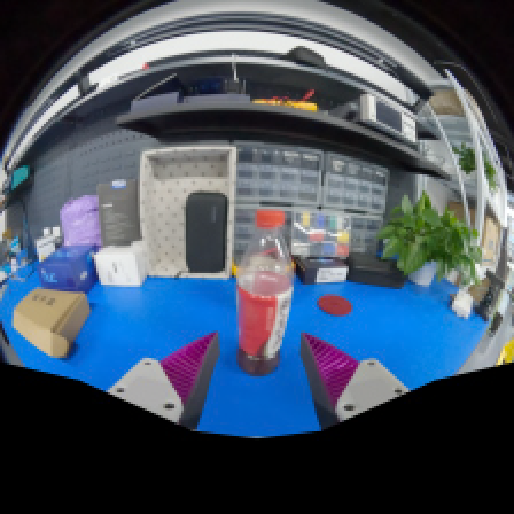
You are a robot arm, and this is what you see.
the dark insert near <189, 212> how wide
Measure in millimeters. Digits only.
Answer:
102
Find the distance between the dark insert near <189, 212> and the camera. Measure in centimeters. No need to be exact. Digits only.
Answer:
47
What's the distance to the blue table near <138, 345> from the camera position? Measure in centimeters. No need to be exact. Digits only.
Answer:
28
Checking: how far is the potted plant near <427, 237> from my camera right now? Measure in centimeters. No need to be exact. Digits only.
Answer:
40
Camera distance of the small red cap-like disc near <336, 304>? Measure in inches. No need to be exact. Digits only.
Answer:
18
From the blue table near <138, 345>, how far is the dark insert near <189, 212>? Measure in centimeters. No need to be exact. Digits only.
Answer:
33
